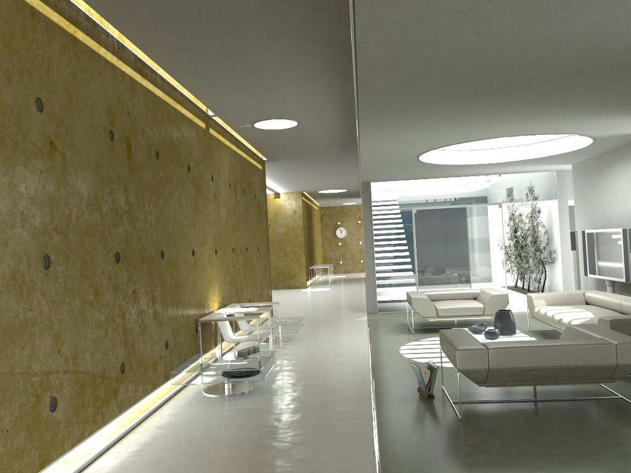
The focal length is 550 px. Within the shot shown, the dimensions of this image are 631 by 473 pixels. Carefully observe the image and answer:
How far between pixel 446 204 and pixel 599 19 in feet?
26.3

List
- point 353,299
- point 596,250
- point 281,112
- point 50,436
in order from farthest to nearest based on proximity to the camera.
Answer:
point 353,299
point 596,250
point 281,112
point 50,436

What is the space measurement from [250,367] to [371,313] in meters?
6.18

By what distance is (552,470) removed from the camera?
3.36 m

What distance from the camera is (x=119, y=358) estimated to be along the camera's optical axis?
440 cm

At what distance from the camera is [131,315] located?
4662 mm

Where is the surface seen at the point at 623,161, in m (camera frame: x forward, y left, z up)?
(8.13, -4.59, 1.12)

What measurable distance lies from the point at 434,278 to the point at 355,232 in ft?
50.2

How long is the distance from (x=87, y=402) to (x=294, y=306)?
9.49 m

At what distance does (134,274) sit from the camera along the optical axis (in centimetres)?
476

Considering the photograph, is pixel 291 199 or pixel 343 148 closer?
pixel 343 148

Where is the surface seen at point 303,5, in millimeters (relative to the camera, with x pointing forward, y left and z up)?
(4184, 92, 1767)

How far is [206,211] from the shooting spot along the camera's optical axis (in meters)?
7.10

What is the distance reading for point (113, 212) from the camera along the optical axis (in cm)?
443

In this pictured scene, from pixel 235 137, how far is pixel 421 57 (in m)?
5.59

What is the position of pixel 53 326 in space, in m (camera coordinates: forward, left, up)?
(3.50, 1.68, -0.57)

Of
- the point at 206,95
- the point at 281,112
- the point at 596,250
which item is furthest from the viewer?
the point at 596,250

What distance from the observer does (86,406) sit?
3.85 meters

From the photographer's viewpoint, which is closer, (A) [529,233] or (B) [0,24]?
(B) [0,24]

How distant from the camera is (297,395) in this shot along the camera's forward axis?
538 centimetres

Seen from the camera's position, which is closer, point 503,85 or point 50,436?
point 50,436

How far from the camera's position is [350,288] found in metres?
17.6

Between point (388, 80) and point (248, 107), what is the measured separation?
3285 millimetres
